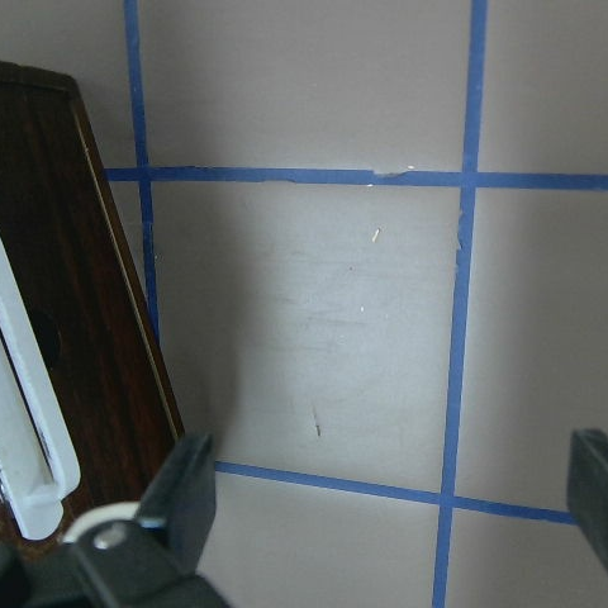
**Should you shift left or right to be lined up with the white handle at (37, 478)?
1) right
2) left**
2

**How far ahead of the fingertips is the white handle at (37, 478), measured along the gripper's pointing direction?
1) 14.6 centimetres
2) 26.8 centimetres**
1

